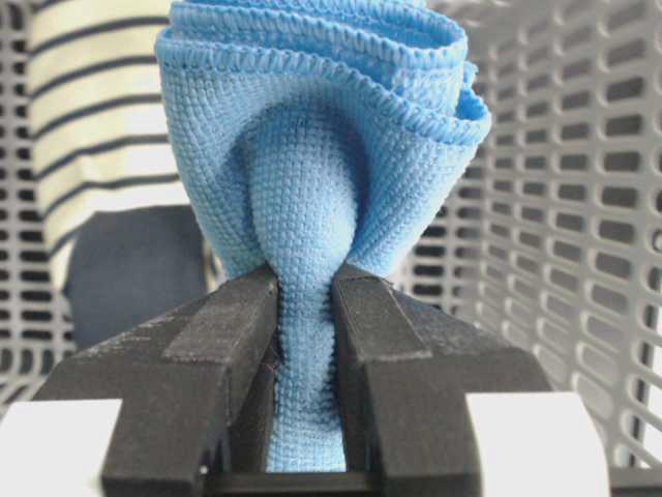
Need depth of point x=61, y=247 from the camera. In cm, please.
35.0 cm

